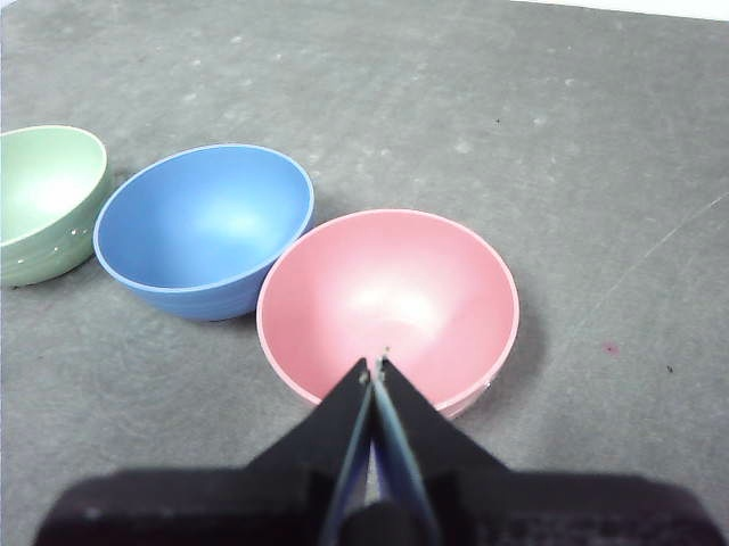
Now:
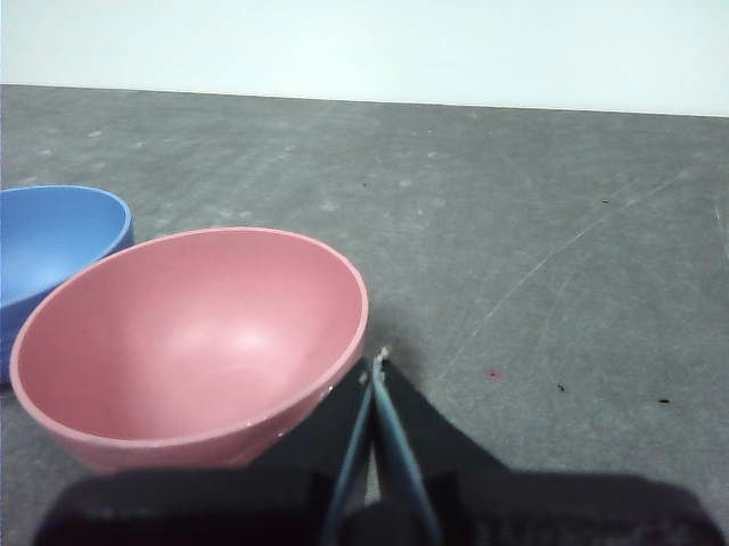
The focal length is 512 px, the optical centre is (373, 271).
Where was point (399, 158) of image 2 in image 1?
[534, 86]
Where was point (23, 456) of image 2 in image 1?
[246, 375]
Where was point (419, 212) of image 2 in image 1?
[553, 160]
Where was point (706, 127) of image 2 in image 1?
out of view
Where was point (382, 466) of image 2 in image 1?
on the gripper
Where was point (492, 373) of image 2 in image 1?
[609, 348]
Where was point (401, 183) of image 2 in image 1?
[536, 121]
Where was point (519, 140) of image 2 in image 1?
[668, 66]
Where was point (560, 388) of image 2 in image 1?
[669, 369]
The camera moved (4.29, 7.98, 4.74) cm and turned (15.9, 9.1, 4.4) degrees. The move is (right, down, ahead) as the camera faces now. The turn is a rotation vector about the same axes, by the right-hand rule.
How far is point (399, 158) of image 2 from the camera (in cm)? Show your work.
Match in image 1: (534, 86)
Lens distortion: small
With the camera's turn undone = (534, 86) rotated by (-15.9, -9.1, -4.4) degrees = (433, 231)
Shift in y = 231 − 158 = 73 px
Pixels from centre = 231 − 271 = -40 px
Depth = (focal length × move down − pixels from centre × move ahead) / shift = (512 × 7.98 − (-40) × 4.74) / 73 = (4085.76 − (-189.6)) / 73 = 4275.36 / 73 = 58.6 cm
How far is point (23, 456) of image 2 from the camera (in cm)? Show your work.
Match in image 1: (246, 375)
Lens distortion: small
With the camera's turn undone = (246, 375) rotated by (-15.9, -9.1, -4.4) degrees = (151, 563)
Shift in x = 151 − 23 = 128 px
Pixels from centre = 151 − 373 = -222 px
Depth = (focal length × move right − pixels from centre × move ahead) / shift = (512 × 4.29 − (-222) × 4.74) / 128 = (2196.48 − (-1052.28)) / 128 = 3248.76 / 128 = 25.4 cm
